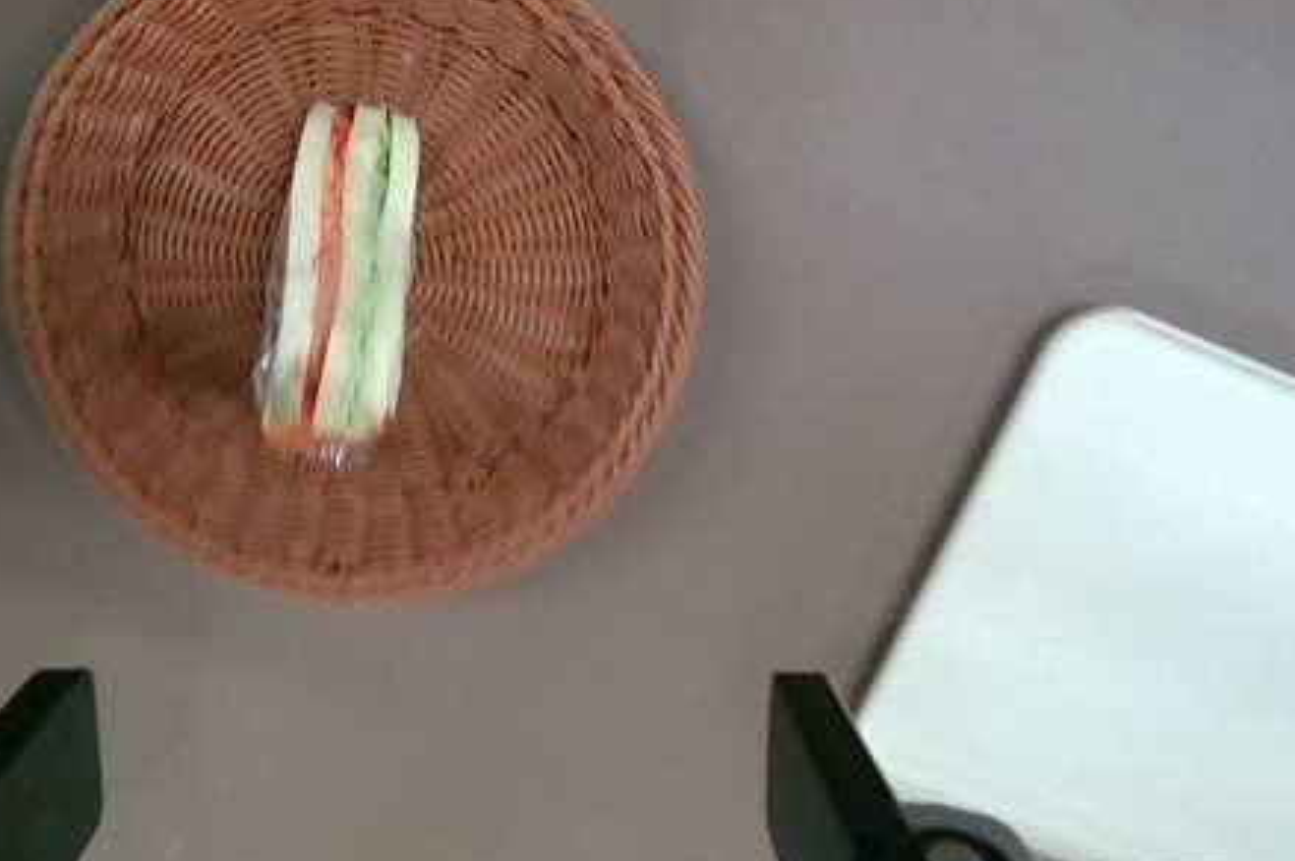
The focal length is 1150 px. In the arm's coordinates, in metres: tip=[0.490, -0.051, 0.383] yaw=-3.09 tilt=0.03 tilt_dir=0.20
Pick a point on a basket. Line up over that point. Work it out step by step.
Basket: pixel (520, 249)
Spot straight below the gripper: (515, 301)
Gap right in the picture ~ 0.002 m
Gap up in the picture ~ 0.024 m
Picture right, in the arm's axes = (cos(yaw), sin(yaw)) = (cos(-3.09), sin(-3.09)) = (-0.999, -0.052)
Picture up, in the arm's axes = (-sin(yaw), cos(yaw)) = (0.052, -0.999)
Move = gap right * picture right + gap up * picture up = 0.002 * (-0.999, -0.052) + 0.024 * (0.052, -0.999) = (-0.001, -0.024) m
Goal = tip + move = (0.490, -0.051) + (-0.001, -0.024) = (0.489, -0.075) m
Length of the move = sqrt((-0.001)**2 + (-0.024)**2) = 0.024 m
Lined up before moving (within 0.02 m)? 0.024 >= 0.02, so no
